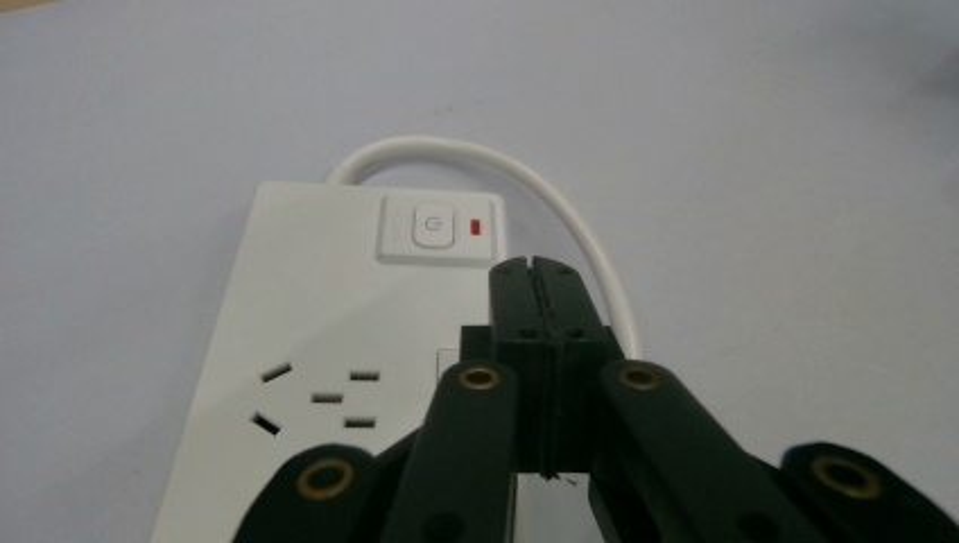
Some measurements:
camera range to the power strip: 15 cm
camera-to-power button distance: 16 cm
